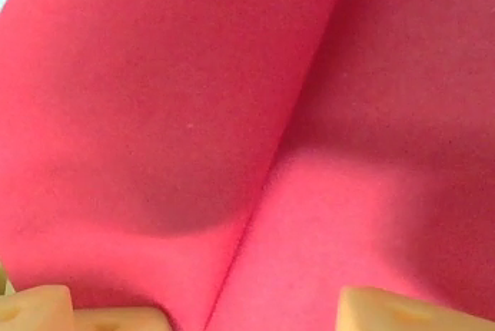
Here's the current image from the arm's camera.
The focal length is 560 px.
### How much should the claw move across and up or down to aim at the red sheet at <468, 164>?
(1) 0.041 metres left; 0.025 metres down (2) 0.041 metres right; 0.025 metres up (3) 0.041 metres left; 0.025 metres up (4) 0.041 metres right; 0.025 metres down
2

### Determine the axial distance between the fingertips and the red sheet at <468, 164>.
0.006 metres

